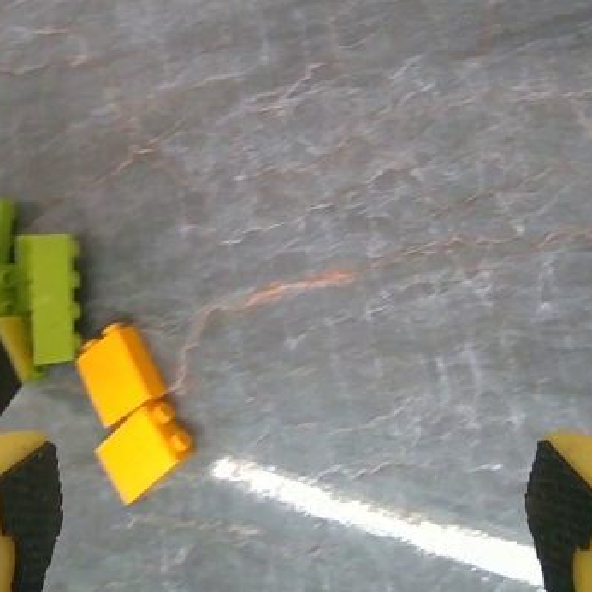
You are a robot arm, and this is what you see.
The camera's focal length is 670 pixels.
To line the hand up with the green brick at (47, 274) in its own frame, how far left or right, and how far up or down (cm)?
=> left 12.5cm, then down 10.6cm
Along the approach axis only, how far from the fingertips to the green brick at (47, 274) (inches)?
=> 8.8in
